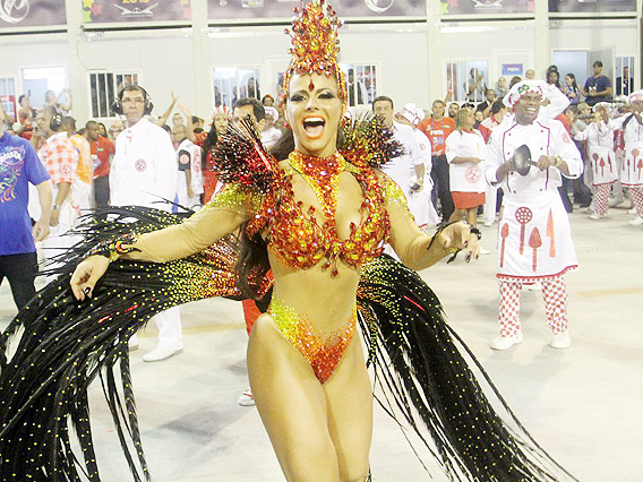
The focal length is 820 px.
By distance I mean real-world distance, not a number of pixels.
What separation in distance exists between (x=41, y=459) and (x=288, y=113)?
148 cm

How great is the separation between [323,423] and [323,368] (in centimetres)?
21

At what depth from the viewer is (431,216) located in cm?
958

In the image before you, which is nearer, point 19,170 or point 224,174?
point 224,174

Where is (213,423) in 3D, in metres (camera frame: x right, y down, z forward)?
(-0.63, 1.07, 4.77)

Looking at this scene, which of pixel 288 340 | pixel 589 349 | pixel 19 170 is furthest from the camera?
pixel 589 349

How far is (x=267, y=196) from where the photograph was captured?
2699 mm

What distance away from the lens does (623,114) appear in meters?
13.4

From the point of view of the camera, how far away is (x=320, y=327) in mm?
2719

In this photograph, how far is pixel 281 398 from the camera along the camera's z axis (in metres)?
2.58

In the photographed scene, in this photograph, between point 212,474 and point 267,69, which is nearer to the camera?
point 212,474

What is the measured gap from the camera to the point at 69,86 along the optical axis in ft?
60.8

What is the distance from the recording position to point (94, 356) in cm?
278

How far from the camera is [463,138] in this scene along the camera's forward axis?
10.1 meters

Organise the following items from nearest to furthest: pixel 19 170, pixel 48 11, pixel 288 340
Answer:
pixel 288 340 < pixel 19 170 < pixel 48 11

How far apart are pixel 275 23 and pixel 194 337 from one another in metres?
13.6

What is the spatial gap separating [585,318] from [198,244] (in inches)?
191

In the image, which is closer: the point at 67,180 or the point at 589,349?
the point at 589,349

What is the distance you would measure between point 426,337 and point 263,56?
16.7 metres

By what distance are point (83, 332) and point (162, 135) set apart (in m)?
3.37

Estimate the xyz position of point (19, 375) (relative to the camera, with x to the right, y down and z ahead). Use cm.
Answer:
(-103, 46, 278)

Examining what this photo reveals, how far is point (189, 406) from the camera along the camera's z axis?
508 centimetres

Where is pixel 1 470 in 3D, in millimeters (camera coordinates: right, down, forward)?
(-1105, 792, 2794)
